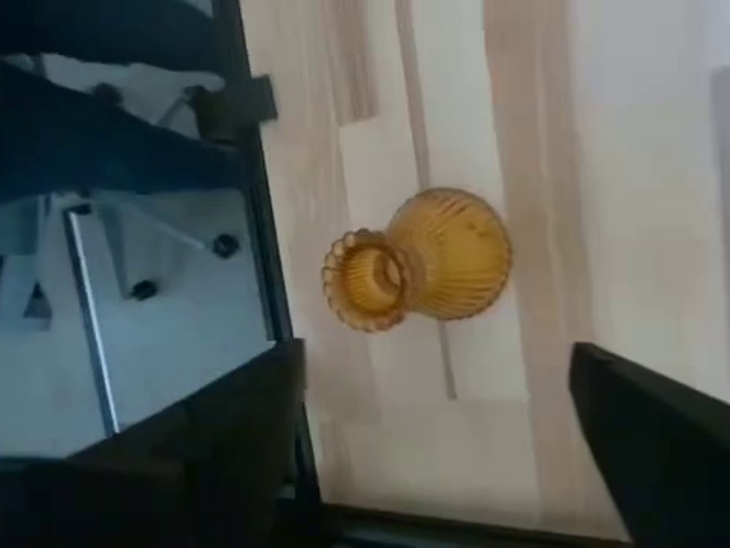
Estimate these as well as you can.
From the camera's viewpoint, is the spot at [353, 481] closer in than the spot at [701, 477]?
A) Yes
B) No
B) No

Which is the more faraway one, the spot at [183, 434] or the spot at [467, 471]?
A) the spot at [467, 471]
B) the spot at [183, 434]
A) the spot at [467, 471]

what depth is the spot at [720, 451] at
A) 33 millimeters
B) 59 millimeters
B) 59 millimeters

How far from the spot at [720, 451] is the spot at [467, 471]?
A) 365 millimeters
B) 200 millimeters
B) 200 millimeters

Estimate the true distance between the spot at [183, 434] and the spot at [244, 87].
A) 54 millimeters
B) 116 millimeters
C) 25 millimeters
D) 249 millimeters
D) 249 millimeters

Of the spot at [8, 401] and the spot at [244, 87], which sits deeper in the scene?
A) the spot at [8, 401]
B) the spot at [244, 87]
A) the spot at [8, 401]

